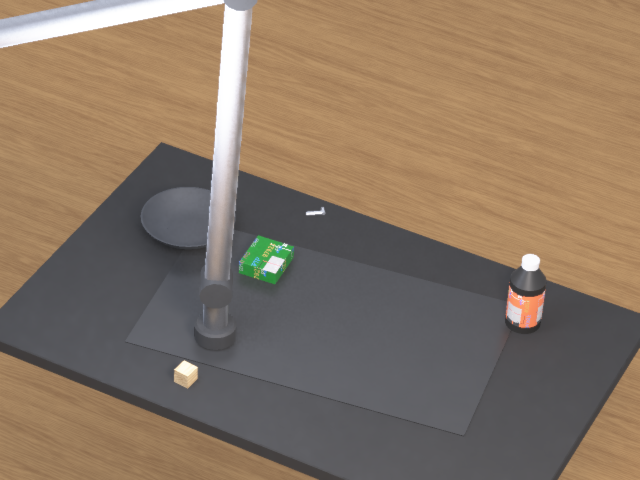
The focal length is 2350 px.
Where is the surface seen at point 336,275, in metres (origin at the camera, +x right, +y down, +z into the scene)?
(0.029, 0.063, 4.197)

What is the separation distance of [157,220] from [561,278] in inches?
63.73

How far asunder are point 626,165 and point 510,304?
198.7cm

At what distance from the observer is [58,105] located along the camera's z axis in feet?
19.942

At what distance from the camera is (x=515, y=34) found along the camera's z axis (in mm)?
6418

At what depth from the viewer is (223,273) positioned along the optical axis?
12.924ft

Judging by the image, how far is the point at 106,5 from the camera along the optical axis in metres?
3.602

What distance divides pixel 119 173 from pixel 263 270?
1.771 metres

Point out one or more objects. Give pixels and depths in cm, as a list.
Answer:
- bowl (178, 217): 429.7 cm
- box (266, 259): 418.0 cm

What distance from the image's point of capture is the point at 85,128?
600.8 centimetres

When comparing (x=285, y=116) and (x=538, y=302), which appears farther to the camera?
(x=285, y=116)

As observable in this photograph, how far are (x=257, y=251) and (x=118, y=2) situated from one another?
0.736 meters

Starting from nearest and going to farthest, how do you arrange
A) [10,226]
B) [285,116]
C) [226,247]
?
[226,247], [10,226], [285,116]

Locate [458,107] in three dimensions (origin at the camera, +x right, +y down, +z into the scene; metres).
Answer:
(0.362, -0.347, 6.148)

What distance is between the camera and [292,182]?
587.4 cm

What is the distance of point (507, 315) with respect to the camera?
4.099 metres

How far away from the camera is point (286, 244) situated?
13.826 ft
